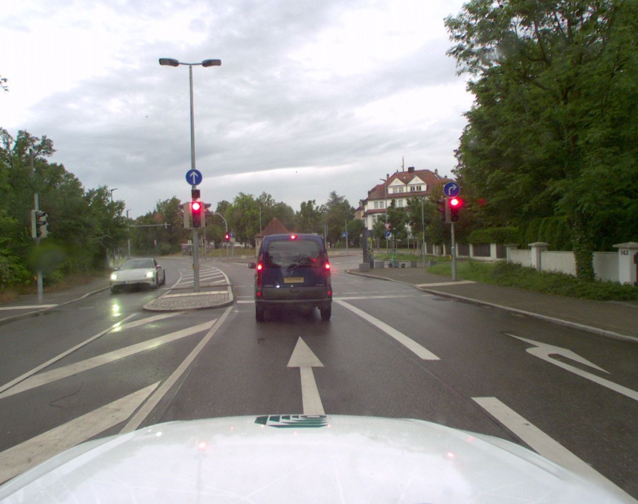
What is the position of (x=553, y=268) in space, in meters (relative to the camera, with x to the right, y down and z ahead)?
(7.18, 0.49, 14.25)

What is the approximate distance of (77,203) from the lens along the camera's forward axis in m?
23.6

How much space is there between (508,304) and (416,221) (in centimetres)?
3232

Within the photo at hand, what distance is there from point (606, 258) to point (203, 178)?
12273 mm

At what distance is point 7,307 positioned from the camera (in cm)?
1394

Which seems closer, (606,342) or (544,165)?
(606,342)

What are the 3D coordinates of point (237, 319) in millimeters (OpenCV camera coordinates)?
(-1782, 1432, 9341)

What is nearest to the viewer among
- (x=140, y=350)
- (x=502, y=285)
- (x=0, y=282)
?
(x=140, y=350)

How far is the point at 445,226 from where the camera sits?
44.2m

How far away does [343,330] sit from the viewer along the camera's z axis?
8.33 meters

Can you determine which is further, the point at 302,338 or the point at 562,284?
the point at 562,284

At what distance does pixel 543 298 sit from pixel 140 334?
951 cm

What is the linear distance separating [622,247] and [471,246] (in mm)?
31917

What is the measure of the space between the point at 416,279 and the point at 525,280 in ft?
18.4

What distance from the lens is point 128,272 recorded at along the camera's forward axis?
722 inches

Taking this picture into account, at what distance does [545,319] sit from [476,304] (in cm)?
256

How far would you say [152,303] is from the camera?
12383 millimetres

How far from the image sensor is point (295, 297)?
8896 millimetres

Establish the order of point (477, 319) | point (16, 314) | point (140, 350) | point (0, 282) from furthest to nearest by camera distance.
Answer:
point (0, 282)
point (16, 314)
point (477, 319)
point (140, 350)

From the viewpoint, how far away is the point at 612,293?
1068 cm

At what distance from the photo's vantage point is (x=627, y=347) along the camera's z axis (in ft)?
22.4

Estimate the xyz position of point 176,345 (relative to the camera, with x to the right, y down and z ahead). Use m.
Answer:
(-2.36, 1.51, 7.05)

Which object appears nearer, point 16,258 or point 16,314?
point 16,314
